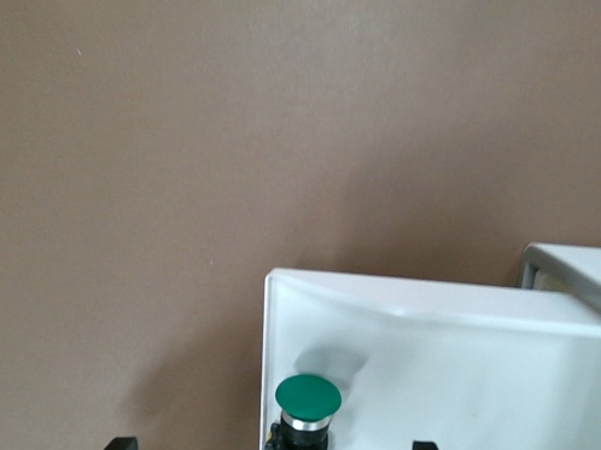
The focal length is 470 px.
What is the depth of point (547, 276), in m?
0.297
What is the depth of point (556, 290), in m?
0.284
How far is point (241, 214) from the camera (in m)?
0.340
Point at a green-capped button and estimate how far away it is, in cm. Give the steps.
Pixel: (308, 396)
Edges: (275, 398), (340, 398)
Size in pixels = 340 − 275 = 65 px
Actual size ≈ 3.8 cm
Depth = focal length × actual size / size in pixels = 470 × 3.8 / 65 = 27.5 cm
